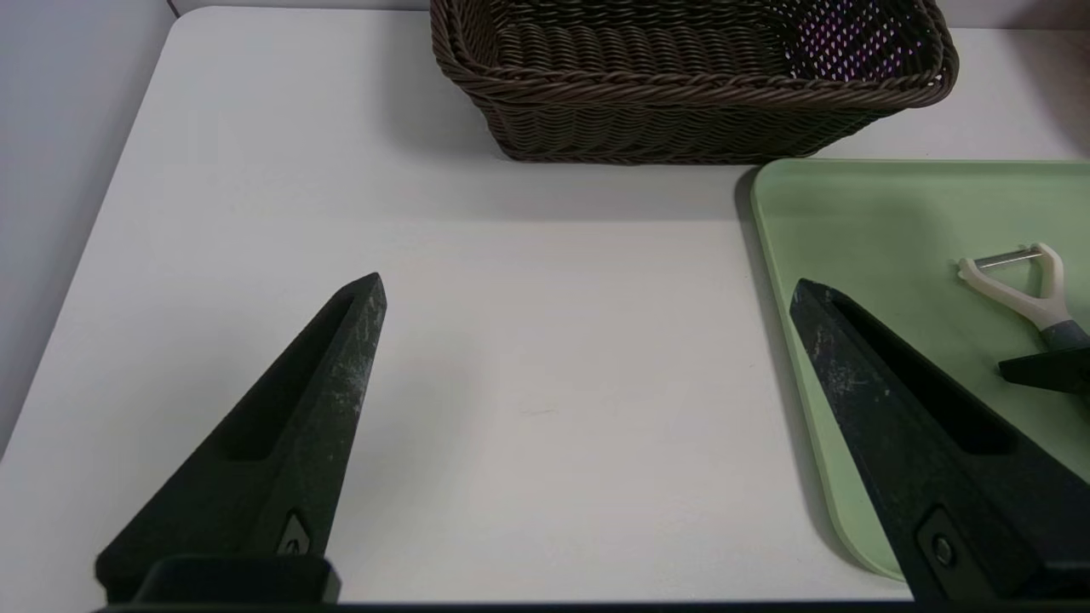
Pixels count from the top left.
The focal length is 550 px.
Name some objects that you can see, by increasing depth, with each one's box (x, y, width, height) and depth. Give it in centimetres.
- brown wicker basket: [431, 0, 527, 163], 28.4 cm
- white vegetable peeler: [959, 243, 131, 108], 33.4 cm
- green tray: [752, 160, 338, 418], 37.1 cm

